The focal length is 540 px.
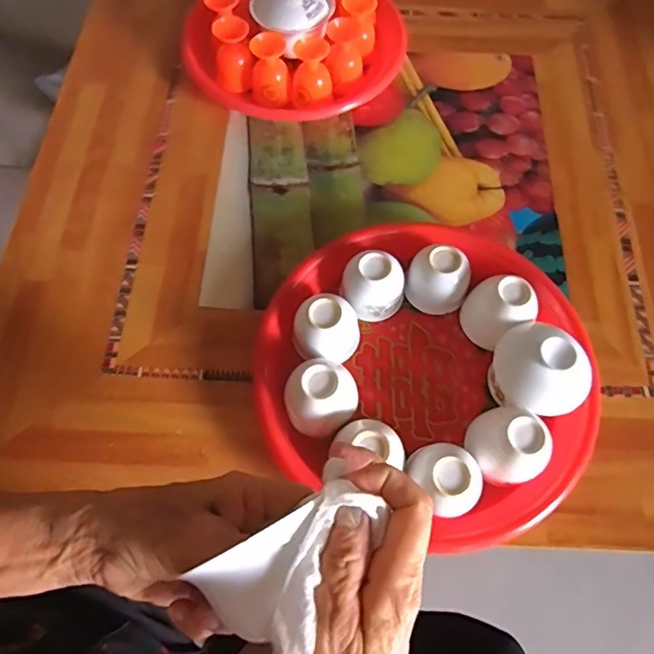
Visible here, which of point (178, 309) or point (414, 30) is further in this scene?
point (414, 30)

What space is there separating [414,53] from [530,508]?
47.7 cm

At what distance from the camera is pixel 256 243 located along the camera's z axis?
0.480m

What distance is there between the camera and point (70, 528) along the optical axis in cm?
27.0

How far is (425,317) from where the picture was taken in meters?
0.454

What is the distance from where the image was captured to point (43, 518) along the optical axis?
275 millimetres

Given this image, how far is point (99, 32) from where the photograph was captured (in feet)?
1.952

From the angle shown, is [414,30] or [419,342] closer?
[419,342]

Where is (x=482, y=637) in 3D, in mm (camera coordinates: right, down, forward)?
(139, 278, 481)

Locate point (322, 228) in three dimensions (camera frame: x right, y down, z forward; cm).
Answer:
(-0.4, -8.9, 48.8)

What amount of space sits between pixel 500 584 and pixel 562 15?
0.824m

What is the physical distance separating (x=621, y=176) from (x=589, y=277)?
0.398ft

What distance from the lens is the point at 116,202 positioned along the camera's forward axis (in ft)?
1.645

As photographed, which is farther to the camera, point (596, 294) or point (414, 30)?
point (414, 30)

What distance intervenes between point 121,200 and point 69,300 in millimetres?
109

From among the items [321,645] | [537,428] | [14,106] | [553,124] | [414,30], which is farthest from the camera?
[14,106]

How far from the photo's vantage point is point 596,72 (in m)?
0.576

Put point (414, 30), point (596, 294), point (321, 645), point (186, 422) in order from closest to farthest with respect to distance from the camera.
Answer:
point (321, 645) → point (186, 422) → point (596, 294) → point (414, 30)

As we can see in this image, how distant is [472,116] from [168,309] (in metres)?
0.361

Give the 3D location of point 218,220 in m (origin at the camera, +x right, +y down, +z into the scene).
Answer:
(-0.100, -0.098, 0.491)

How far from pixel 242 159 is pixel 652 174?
0.395m

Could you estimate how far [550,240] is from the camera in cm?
49.0

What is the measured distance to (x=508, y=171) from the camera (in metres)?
0.520
